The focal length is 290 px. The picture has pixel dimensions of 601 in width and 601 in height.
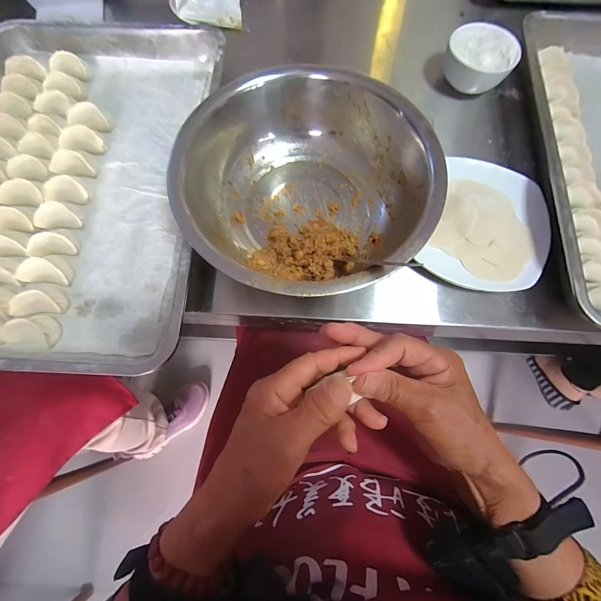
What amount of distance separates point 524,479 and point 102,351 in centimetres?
41.0

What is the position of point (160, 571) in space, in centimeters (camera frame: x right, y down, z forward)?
(-8.7, 16.7, 17.7)

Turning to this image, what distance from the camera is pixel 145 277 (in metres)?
0.352

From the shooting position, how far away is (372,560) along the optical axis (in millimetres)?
221

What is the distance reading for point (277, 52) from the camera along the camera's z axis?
1.173 metres

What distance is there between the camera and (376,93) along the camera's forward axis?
335 mm

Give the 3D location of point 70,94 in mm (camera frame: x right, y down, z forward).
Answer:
(-332, -298, 413)

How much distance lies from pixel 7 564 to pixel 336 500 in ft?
3.251

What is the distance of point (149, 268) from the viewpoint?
35.6 centimetres

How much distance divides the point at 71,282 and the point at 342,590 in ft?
1.344

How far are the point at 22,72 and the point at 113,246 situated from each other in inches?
12.18

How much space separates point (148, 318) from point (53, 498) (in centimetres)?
86.5

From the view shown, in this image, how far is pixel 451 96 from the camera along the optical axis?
478 mm

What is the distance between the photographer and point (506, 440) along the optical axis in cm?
92.1

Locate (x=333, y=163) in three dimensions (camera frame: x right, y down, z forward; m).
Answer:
(0.045, -0.191, 0.398)

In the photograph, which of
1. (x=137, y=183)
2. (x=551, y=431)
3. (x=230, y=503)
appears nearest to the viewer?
(x=230, y=503)

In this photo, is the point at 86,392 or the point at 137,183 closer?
the point at 137,183

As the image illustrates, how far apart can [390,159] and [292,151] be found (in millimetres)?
133

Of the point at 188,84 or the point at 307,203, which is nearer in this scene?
the point at 307,203

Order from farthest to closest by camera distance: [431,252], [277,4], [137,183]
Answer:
[277,4] > [137,183] > [431,252]

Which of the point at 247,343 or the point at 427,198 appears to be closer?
the point at 427,198

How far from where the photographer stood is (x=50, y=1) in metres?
0.459

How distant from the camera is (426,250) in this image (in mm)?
356
